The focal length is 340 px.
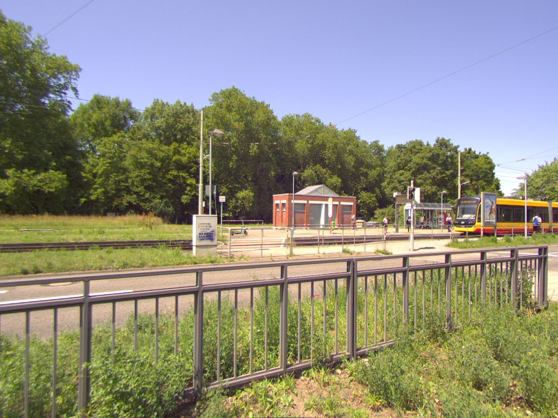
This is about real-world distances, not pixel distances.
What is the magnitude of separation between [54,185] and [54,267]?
1328 inches

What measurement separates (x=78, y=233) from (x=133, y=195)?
30.3 metres

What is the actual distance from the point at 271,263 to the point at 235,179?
47.1 metres

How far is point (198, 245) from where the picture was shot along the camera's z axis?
37.3 feet

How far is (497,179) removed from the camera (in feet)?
237

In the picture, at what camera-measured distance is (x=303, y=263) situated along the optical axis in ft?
37.4

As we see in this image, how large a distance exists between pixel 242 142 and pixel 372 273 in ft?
170

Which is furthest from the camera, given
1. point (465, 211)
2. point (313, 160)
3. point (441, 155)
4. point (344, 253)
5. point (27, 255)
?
point (313, 160)

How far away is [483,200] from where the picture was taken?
794 inches

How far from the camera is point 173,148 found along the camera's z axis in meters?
52.8

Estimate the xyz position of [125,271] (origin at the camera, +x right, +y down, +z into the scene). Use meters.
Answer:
(-4.21, 1.65, 9.45)

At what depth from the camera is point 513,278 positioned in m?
4.73

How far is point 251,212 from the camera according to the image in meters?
57.0

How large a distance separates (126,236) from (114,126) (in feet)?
167

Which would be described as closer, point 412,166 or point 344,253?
point 344,253

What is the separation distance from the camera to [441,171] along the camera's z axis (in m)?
59.2

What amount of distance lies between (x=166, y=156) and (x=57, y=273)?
149 ft

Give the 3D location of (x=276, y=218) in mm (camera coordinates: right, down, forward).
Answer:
(-294, 937, 34505)

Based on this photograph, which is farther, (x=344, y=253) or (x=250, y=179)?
(x=250, y=179)

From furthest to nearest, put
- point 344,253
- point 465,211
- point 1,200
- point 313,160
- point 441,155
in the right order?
point 313,160, point 441,155, point 1,200, point 465,211, point 344,253

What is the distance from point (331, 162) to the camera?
7119 cm

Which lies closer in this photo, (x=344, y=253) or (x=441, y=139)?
(x=344, y=253)

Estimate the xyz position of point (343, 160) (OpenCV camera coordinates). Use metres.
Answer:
(14.04, -10.02, 74.30)
